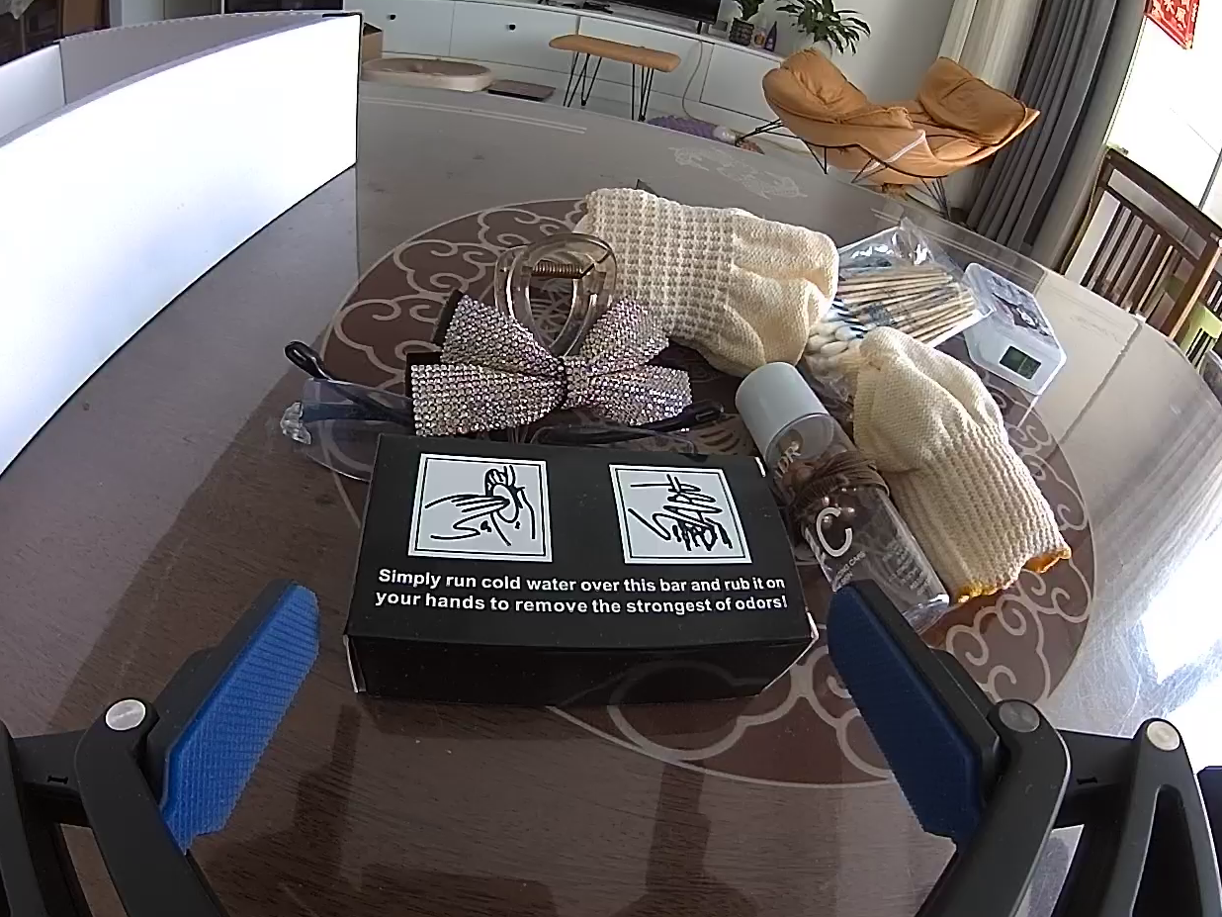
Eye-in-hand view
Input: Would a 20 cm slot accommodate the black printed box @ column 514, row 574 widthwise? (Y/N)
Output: Y
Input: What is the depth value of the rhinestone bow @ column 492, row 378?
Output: roughly 16.6 cm
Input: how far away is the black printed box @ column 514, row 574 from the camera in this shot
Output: roughly 12.4 cm
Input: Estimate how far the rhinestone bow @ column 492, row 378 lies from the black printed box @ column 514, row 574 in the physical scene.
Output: roughly 6.1 cm
